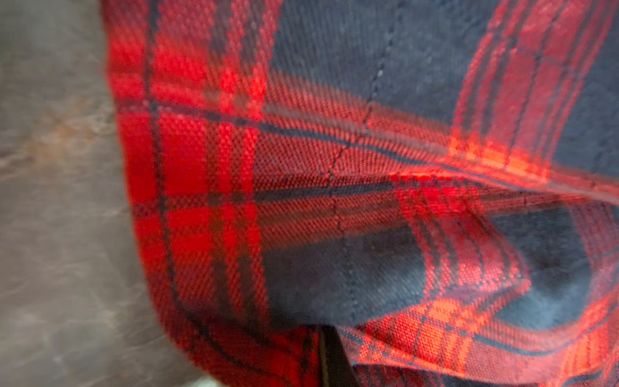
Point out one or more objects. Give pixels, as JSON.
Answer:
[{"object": "plaid skirt", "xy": [302, 168]}]

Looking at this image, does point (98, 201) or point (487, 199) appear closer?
point (98, 201)

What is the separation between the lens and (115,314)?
7.0 centimetres

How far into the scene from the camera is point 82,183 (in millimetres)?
61

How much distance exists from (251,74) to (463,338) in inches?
5.23

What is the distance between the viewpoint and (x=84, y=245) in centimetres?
6.4

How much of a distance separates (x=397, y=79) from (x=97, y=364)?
0.125m

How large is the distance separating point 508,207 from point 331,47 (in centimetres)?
9.9

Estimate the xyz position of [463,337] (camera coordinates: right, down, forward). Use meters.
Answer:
(0.072, 0.063, 0.100)

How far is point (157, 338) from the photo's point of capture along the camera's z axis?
0.251 ft

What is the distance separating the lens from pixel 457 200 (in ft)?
0.295

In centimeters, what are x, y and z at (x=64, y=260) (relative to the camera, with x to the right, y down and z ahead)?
(-7.0, 1.8, 6.2)

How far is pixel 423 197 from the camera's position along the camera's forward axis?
0.087m

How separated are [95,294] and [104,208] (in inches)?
1.01

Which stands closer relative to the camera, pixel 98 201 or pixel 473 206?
pixel 98 201

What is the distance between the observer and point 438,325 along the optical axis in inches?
3.81

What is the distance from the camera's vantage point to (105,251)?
0.066m
